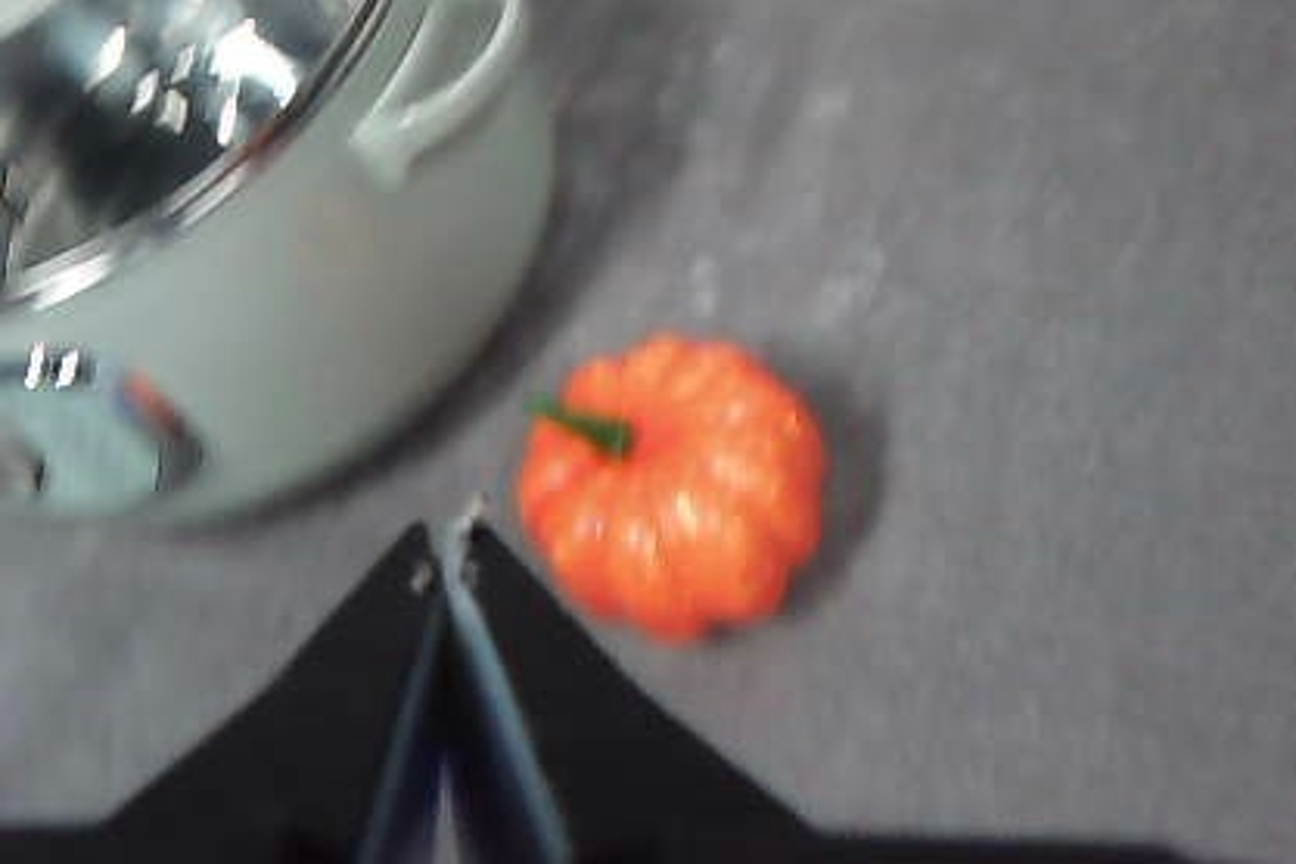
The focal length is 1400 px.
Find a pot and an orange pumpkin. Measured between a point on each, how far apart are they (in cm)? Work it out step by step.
Pot: at (225, 4), depth: about 53.8 cm
Orange pumpkin: at (675, 461), depth: about 36.1 cm
Gap across the image: about 21.1 cm
Depth gap = 53.8 - 36.1 = 17.7 cm
Distance = sqrt(gap across the image^2 + depth gap^2) = sqrt(21.1^2 + 17.7^2) = 27.5 cm
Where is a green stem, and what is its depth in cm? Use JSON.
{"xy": [613, 433], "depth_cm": 37.0}
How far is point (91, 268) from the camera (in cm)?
37.1
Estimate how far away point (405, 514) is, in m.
0.452
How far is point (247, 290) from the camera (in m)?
0.387
